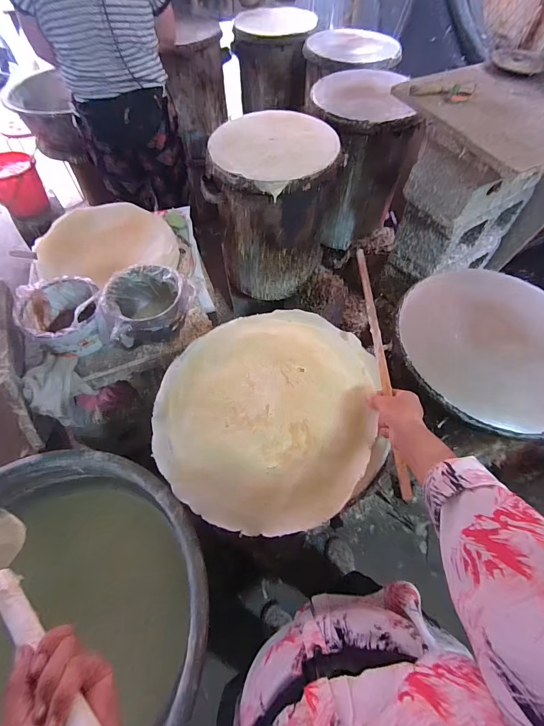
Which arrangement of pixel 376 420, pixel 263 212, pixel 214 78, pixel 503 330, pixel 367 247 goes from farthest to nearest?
pixel 214 78 > pixel 367 247 > pixel 263 212 > pixel 503 330 > pixel 376 420

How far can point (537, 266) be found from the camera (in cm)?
164.2

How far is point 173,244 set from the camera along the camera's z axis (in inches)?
37.42

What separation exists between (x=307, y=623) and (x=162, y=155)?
4.822 ft

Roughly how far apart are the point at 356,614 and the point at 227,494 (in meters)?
0.230

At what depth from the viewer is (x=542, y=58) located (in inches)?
35.61

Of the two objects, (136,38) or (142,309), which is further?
(136,38)

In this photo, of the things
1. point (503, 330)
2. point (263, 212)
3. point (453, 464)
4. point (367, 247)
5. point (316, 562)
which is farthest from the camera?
point (367, 247)

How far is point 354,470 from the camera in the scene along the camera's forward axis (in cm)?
50.1

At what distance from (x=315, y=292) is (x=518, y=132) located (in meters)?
0.683

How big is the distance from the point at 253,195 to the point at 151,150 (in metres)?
0.605

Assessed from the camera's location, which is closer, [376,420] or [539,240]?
[376,420]

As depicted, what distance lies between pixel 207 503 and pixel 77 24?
1.378 metres

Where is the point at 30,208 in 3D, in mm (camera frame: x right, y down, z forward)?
(-1195, -765, 1654)

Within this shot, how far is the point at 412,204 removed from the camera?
969 millimetres

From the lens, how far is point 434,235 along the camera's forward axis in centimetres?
98.4

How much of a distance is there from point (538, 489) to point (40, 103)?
247.4cm

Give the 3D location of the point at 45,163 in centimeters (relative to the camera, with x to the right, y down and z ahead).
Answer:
(-142.9, -125.6, 210.8)

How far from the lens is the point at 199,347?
620 millimetres

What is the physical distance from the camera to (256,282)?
123.3 centimetres

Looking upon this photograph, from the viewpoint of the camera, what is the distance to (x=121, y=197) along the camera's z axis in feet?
4.604

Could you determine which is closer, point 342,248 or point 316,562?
point 316,562

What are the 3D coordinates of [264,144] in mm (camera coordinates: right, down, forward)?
(-21, -621, 953)
